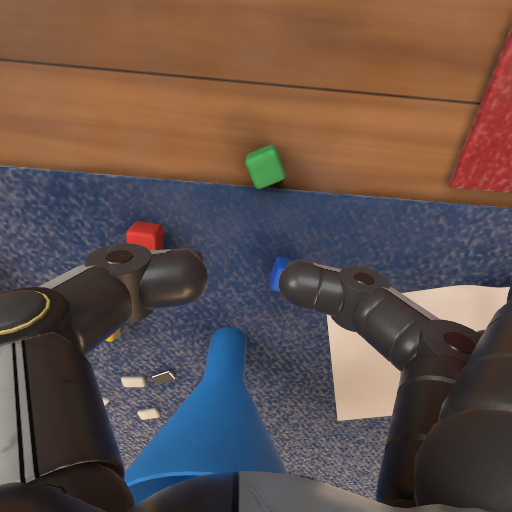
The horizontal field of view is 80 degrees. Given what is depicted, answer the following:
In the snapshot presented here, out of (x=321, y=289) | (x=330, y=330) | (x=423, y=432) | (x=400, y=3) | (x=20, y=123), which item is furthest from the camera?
(x=330, y=330)

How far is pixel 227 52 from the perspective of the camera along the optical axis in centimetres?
16.9

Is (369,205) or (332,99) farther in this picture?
(369,205)

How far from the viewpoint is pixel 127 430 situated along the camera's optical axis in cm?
33.9

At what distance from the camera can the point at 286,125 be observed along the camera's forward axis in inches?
7.37

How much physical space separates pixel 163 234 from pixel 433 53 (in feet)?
0.647

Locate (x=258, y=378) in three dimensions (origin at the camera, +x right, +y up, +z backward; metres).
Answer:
(0.002, -0.118, -0.292)

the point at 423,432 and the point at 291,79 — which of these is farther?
the point at 291,79

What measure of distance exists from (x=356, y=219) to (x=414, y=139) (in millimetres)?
60

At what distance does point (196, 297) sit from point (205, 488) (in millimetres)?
103

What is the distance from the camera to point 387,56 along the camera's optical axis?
0.554 feet

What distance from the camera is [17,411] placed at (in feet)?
0.212

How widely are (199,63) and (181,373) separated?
0.255m

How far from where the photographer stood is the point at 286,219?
0.211 meters

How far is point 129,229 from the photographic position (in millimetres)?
199

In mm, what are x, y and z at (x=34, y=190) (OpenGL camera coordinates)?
(-148, 44, -203)

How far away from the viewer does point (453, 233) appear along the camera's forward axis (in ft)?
0.701

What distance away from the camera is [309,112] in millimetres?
183

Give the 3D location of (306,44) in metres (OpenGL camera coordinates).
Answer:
(0.028, 0.116, -0.167)

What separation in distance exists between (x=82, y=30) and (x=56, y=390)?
0.614 ft

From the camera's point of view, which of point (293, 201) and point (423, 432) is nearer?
point (423, 432)

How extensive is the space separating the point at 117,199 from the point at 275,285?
0.403 feet

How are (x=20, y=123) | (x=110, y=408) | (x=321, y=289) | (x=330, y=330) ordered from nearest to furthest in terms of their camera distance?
(x=321, y=289) < (x=20, y=123) < (x=330, y=330) < (x=110, y=408)
